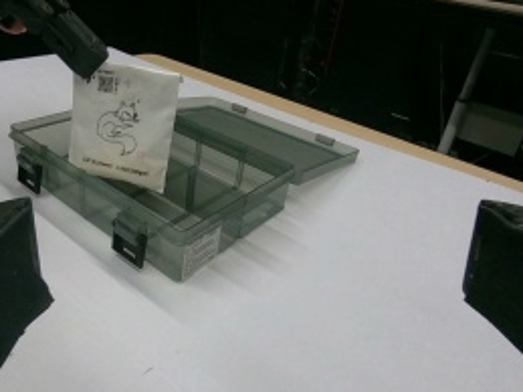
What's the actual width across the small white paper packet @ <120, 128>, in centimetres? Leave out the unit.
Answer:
7.5
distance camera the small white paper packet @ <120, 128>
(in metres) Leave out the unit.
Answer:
0.309
